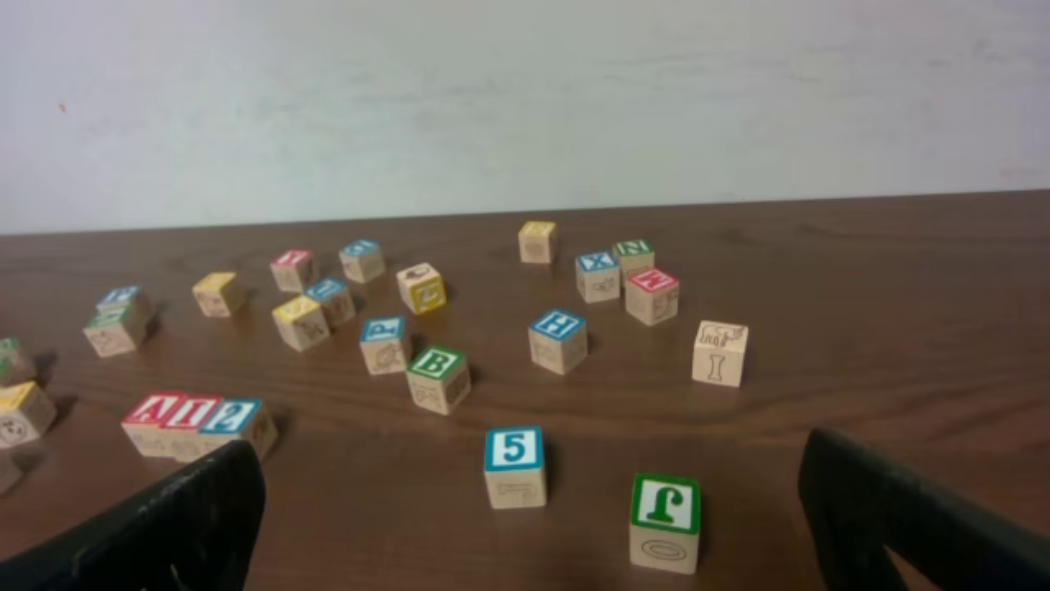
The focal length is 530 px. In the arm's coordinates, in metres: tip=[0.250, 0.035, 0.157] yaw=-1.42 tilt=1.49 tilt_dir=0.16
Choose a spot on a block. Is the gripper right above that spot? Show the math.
Block: pixel (665, 499)
Where the gripper would land: below the picture
Error right in the picture: about 0.051 m
Error up in the picture: about 0.102 m
Picture right, in the arm's axes = (cos(yaw), sin(yaw)) = (cos(-1.42), sin(-1.42)) = (0.150, -0.989)
Picture up, in the arm's axes = (-sin(yaw), cos(yaw)) = (0.989, 0.150)
Move = error right * picture right + error up * picture up = 0.051 * (0.150, -0.989) + 0.102 * (0.989, 0.150) = (0.109, -0.035) m
Target = tip + move = (0.250, 0.035) + (0.109, -0.035) = (0.359, 0.000) m
Distance to move = sqrt(0.109^2 + (-0.035)^2) = 0.114 m
Lined up (within 0.02 m)? 0.114 >= 0.02, so no
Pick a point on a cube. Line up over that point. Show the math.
Cube: pixel (719, 345)
Where the gripper would land: below the picture
Error right in the picture: about 0.109 m
Error up in the picture: about 0.209 m
Picture right, in the arm's axes = (cos(yaw), sin(yaw)) = (cos(-1.42), sin(-1.42)) = (0.150, -0.989)
Picture up, in the arm's axes = (-sin(yaw), cos(yaw)) = (0.989, 0.150)
Move = error right * picture right + error up * picture up = 0.109 * (0.150, -0.989) + 0.209 * (0.989, 0.150) = (0.223, -0.076) m
Target = tip + move = (0.250, 0.035) + (0.223, -0.076) = (0.473, -0.041) m
Distance to move = sqrt(0.223^2 + (-0.076)^2) = 0.236 m
Lined up before moving (within 0.02 m)? 0.236 >= 0.02, so no
